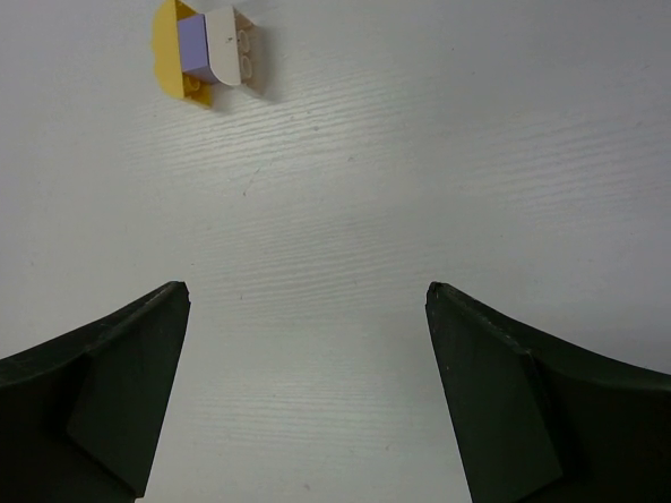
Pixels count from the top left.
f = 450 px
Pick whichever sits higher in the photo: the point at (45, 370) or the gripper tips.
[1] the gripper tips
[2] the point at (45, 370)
1
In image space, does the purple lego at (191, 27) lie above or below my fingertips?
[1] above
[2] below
1
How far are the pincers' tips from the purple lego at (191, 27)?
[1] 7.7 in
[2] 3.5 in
1
